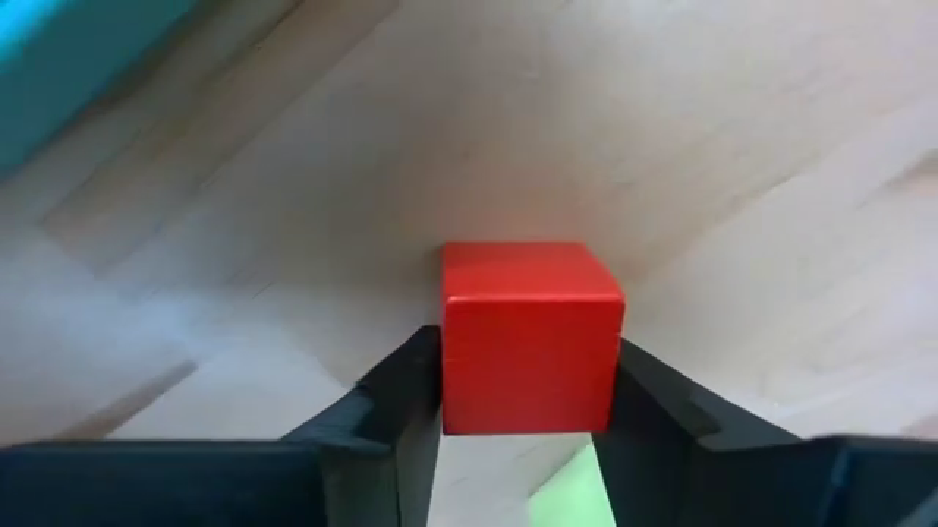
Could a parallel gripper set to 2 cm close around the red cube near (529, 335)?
No
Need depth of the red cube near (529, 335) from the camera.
Approximately 8.0 cm.
